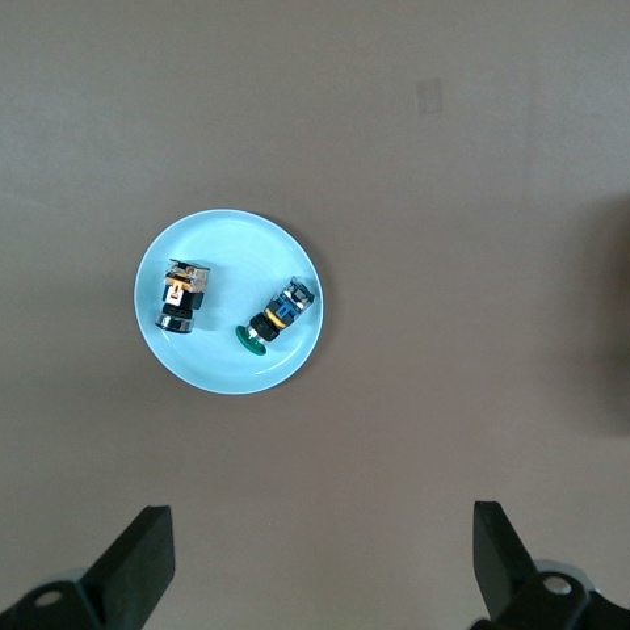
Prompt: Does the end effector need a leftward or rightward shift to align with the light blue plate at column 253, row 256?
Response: left

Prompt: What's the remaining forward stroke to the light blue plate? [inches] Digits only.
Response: 13.6

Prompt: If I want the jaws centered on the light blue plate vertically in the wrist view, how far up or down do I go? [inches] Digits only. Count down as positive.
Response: -3.8

